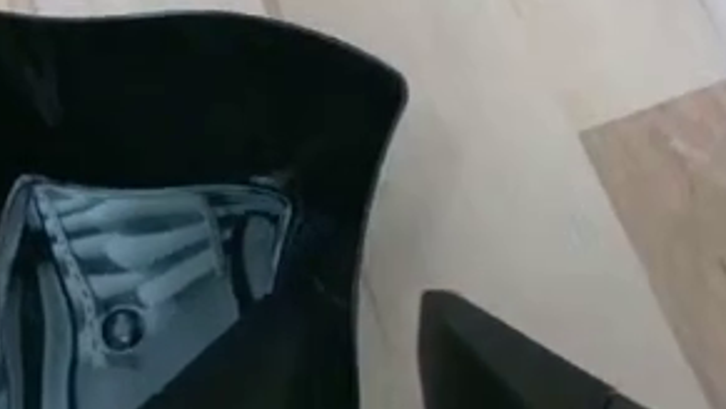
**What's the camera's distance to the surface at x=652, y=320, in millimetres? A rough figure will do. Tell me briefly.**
Depth: 135 mm.

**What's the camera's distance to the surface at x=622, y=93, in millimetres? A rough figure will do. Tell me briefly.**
Depth: 146 mm.

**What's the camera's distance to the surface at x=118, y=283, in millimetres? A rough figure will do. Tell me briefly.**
Depth: 133 mm.

